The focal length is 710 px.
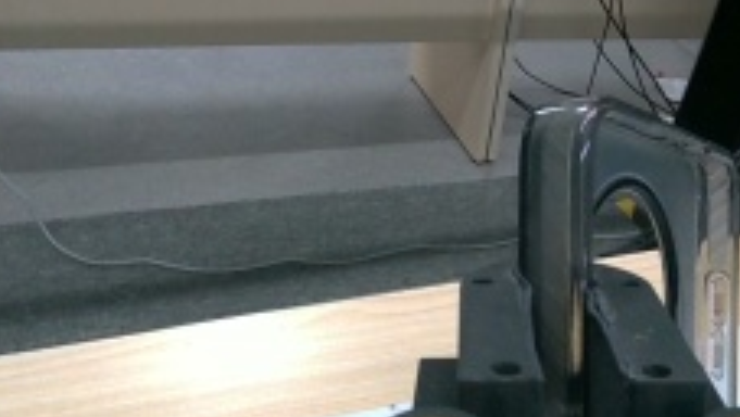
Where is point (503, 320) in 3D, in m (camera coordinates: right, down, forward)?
(0.018, 0.015, 0.092)

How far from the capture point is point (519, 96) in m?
2.11

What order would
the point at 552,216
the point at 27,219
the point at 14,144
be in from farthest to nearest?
the point at 14,144, the point at 27,219, the point at 552,216

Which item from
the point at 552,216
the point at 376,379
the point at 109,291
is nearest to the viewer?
the point at 552,216

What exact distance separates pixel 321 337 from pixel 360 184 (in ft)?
4.43

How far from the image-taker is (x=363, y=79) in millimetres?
2227

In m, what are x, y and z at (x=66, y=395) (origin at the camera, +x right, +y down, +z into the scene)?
(-0.142, 0.090, 0.358)

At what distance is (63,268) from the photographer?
1459 millimetres

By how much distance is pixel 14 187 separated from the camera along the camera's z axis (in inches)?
66.17

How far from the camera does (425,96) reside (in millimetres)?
2146

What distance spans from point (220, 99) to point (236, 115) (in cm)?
10.0

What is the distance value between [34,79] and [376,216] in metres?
1.09

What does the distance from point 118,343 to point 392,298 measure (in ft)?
0.48

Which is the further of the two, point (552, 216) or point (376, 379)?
point (376, 379)

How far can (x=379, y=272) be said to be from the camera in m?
1.47

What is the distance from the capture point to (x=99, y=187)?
5.553 ft

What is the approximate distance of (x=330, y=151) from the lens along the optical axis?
6.100 feet

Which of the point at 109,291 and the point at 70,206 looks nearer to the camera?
the point at 109,291

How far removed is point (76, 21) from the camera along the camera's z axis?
4.864 feet

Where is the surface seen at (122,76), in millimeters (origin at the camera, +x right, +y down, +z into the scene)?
(-677, -363, 2165)

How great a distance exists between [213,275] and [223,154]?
46.3 centimetres

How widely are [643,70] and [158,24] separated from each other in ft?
3.82

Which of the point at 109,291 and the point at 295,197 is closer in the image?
the point at 109,291
